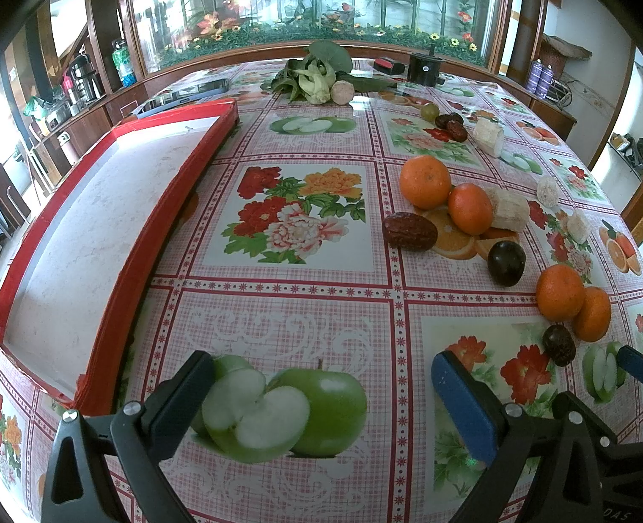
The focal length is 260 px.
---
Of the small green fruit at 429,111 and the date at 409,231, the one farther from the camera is the small green fruit.
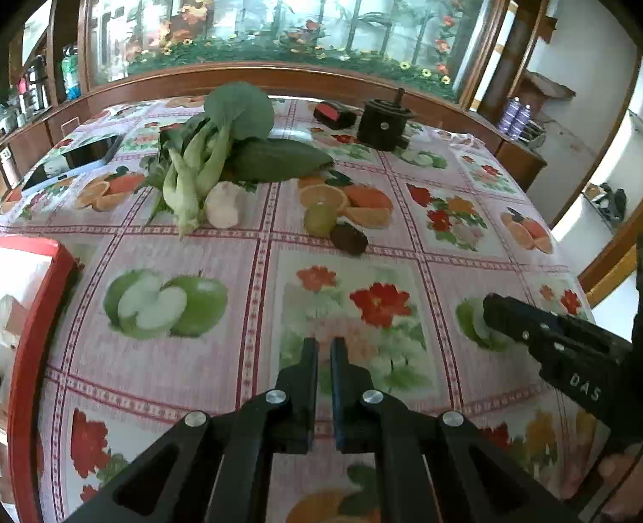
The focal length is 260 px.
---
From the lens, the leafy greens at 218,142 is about 19.0 centimetres away.
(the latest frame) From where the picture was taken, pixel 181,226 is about 15.3 centimetres away.
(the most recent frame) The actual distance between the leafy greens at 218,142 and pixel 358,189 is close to 13.5 centimetres.
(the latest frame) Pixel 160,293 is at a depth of 13.6 centimetres.
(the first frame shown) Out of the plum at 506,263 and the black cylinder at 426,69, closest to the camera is the plum.
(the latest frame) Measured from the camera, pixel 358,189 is 24.1 centimetres away.
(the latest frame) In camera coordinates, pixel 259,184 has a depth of 21.6 centimetres.
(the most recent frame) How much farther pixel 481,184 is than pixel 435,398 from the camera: 17.8 centimetres.
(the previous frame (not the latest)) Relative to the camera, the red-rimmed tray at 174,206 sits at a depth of 14.9 centimetres.
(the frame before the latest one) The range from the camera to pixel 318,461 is 8.4 centimetres.
